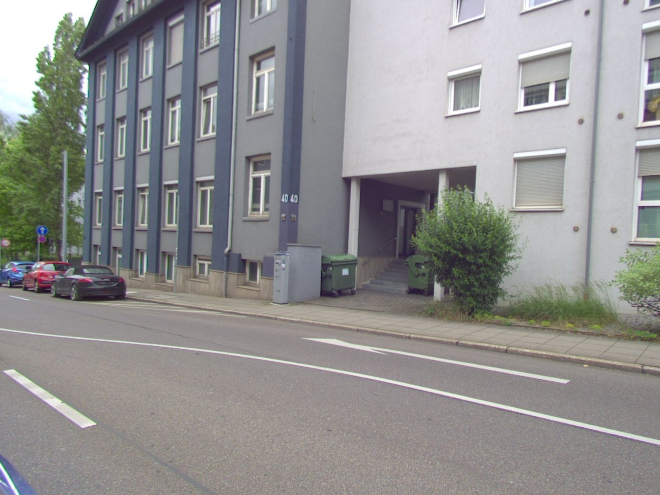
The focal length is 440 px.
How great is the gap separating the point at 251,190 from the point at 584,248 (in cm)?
1161

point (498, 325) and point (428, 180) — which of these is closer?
point (498, 325)

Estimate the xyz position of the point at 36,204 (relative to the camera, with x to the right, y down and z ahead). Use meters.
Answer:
(-22.37, -3.16, 35.33)

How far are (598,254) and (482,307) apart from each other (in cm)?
330

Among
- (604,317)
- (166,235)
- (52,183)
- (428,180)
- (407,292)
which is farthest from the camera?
(52,183)

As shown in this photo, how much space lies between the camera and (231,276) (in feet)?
56.5

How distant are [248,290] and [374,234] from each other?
225 inches

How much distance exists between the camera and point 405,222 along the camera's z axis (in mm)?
20678

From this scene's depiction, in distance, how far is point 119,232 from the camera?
25.3 m

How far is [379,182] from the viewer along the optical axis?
18.8 m

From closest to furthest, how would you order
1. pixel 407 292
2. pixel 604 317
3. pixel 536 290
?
pixel 604 317 → pixel 536 290 → pixel 407 292

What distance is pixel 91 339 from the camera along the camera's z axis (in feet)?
28.1

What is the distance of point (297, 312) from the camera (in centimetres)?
1278

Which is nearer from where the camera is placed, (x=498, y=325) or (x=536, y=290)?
(x=498, y=325)

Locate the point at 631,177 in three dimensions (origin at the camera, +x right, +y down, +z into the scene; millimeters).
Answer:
(7270, -1651, 10322)

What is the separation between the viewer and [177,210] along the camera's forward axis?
19802mm

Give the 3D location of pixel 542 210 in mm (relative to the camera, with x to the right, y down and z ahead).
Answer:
(5763, -963, 11778)

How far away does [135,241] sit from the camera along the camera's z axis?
23.9 metres

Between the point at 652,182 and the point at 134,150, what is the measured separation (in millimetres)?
22773

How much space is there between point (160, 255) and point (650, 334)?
19.8m

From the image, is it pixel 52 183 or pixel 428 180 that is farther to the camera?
pixel 52 183

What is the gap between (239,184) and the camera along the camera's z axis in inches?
681

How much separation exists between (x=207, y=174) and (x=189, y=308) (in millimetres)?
6269
